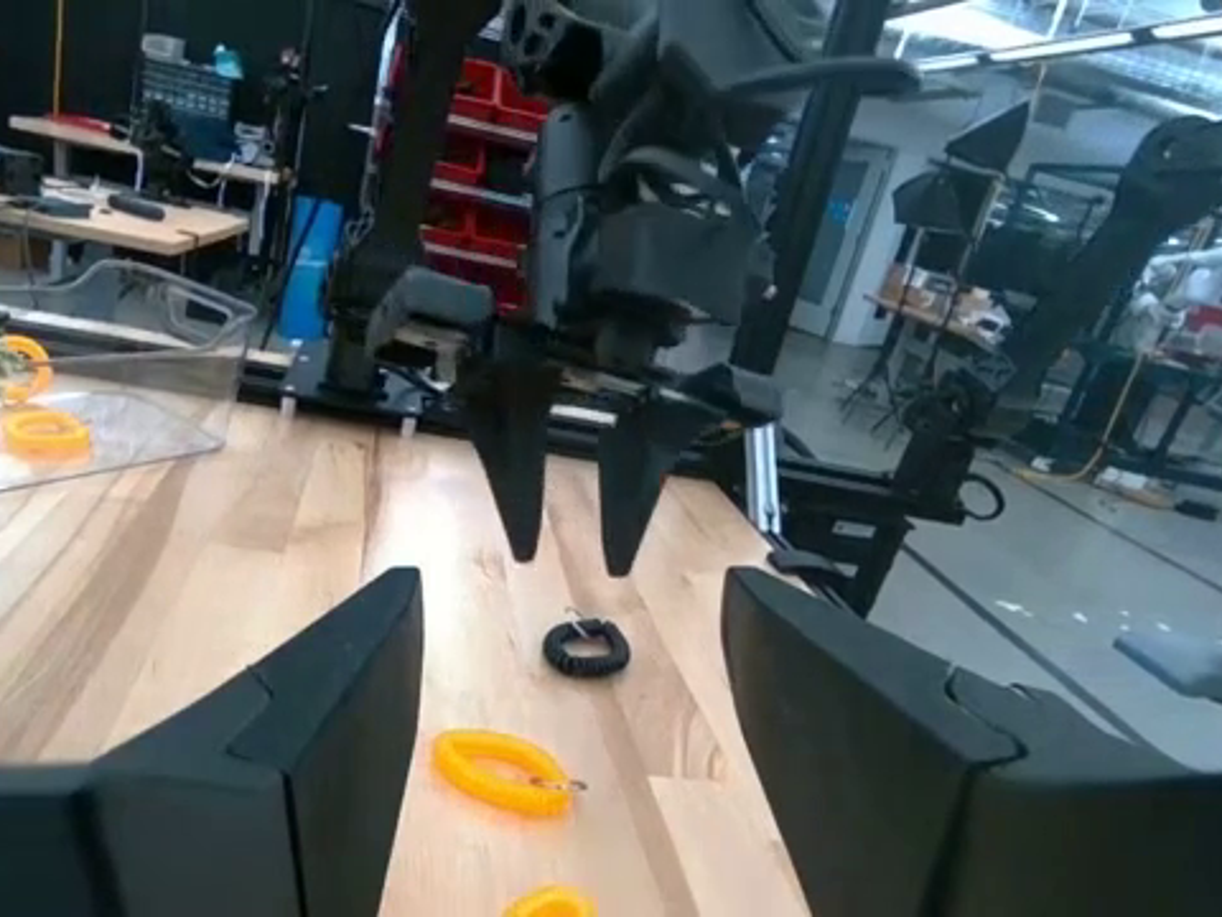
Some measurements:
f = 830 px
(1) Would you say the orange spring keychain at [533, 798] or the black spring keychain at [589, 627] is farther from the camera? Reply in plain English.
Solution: Farther: the black spring keychain
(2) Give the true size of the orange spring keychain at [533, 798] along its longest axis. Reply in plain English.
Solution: 6.4 centimetres.
